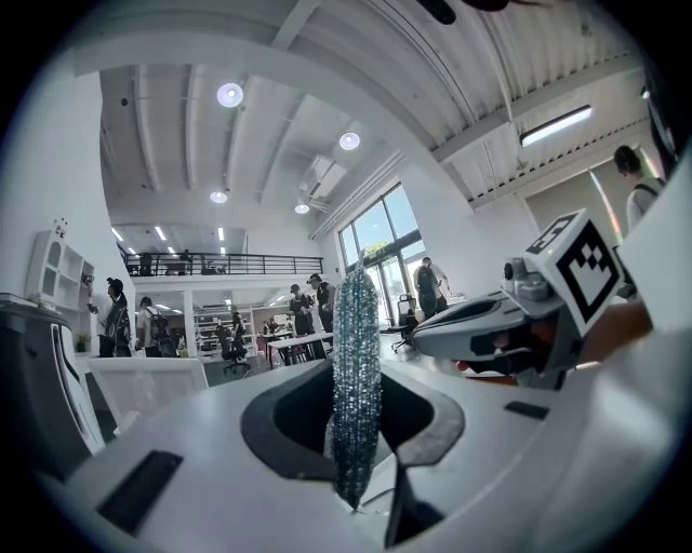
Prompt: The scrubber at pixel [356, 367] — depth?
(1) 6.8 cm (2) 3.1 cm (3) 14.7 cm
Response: (1) 6.8 cm

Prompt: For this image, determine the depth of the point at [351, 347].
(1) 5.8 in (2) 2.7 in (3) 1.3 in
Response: (2) 2.7 in

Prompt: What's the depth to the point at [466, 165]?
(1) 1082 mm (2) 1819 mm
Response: (2) 1819 mm

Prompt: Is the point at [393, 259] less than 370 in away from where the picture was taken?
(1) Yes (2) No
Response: (1) Yes

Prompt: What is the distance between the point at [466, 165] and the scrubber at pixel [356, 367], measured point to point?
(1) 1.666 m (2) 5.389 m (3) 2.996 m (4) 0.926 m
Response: (3) 2.996 m

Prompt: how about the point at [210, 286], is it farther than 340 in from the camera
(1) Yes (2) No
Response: (2) No

